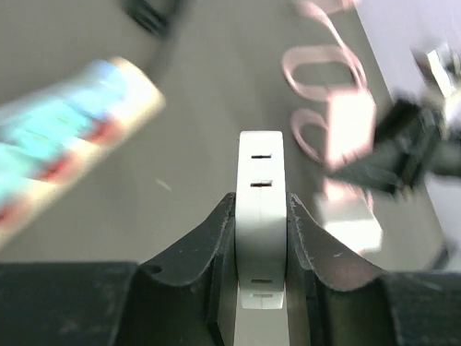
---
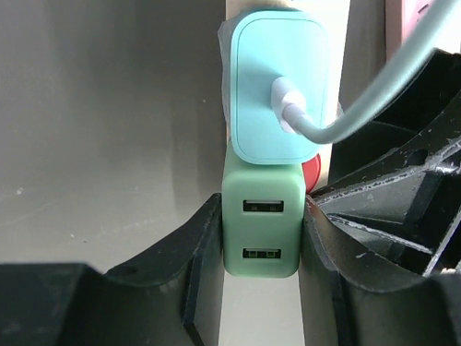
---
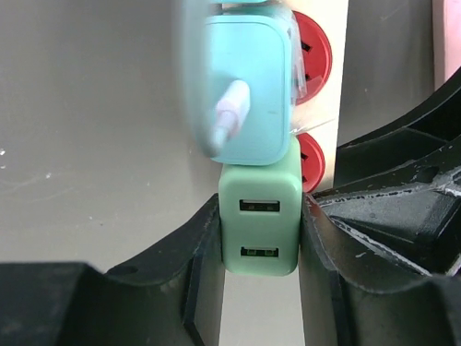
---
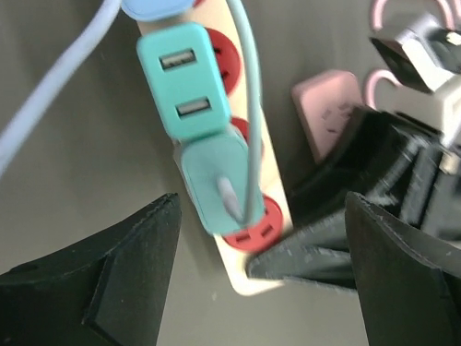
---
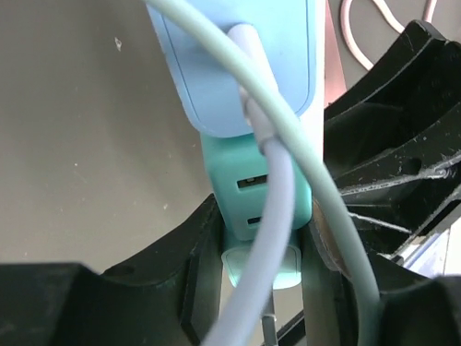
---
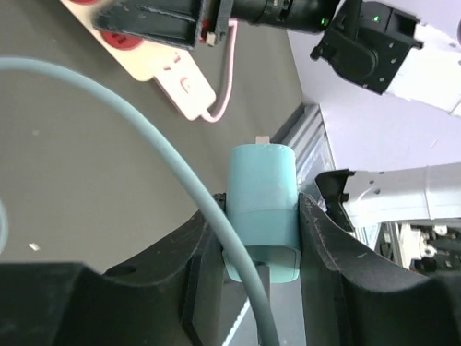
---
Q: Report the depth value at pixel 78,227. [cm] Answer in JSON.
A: {"result_cm": 32.5}
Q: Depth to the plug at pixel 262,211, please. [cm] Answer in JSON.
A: {"result_cm": 12.8}
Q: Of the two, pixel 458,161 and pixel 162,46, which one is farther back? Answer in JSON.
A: {"result": "pixel 458,161"}
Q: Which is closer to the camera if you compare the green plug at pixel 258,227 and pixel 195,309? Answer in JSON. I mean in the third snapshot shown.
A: {"result": "pixel 195,309"}
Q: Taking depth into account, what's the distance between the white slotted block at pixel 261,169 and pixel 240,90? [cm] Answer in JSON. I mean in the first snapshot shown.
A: {"result_cm": 31.7}
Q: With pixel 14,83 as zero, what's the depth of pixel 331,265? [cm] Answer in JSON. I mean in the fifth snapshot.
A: {"result_cm": -9.7}
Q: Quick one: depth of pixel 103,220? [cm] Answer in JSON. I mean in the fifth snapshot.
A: {"result_cm": 22.3}
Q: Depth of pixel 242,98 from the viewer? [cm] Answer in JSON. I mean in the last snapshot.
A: {"result_cm": 53.7}
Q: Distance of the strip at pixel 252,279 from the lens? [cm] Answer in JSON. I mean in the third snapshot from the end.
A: {"result_cm": 21.9}
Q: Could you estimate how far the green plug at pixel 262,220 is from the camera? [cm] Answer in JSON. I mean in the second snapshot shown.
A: {"result_cm": 11.4}
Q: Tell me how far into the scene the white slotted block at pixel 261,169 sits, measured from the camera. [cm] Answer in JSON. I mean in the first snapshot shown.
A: {"result_cm": 12.7}
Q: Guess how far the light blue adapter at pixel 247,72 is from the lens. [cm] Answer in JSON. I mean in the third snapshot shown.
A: {"result_cm": 9.6}
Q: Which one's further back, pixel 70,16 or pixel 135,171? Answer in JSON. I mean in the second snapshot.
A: {"result": "pixel 135,171"}
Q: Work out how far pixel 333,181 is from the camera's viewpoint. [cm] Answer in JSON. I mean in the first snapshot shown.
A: {"result_cm": 37.7}
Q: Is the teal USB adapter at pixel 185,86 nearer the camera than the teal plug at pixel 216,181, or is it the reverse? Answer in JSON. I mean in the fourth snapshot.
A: {"result": "teal USB adapter"}
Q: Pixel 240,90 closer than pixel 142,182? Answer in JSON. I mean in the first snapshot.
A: {"result": false}
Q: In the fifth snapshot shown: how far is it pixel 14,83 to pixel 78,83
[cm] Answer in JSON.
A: {"result_cm": 2.8}
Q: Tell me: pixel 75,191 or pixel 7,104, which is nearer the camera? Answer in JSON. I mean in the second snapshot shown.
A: {"result": "pixel 7,104"}
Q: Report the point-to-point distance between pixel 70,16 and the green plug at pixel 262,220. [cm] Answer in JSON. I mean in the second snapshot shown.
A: {"result_cm": 10.2}
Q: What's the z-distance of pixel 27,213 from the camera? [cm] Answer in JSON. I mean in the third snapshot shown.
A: {"result_cm": 18.2}
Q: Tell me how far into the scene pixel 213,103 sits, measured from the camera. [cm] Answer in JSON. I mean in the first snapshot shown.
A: {"result_cm": 40.0}
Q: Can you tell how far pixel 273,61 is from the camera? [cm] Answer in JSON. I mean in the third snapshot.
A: {"result_cm": 9.4}
